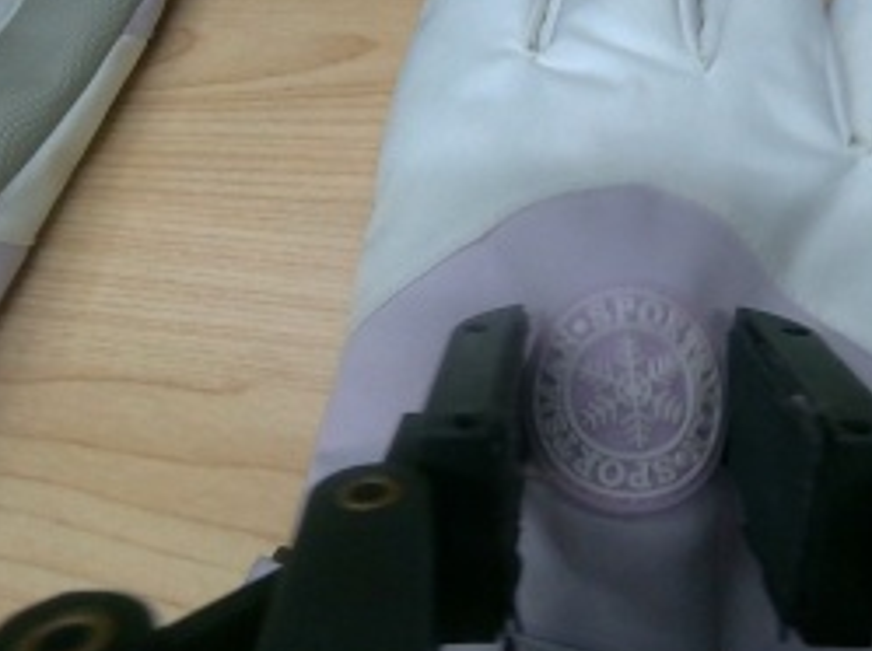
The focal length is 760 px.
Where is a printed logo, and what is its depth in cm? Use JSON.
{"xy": [628, 383], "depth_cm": 9.8}
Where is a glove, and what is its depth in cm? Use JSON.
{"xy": [674, 138], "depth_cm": 11.0}
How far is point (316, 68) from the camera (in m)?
0.194
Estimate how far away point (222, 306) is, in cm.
16.9
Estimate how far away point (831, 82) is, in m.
0.126
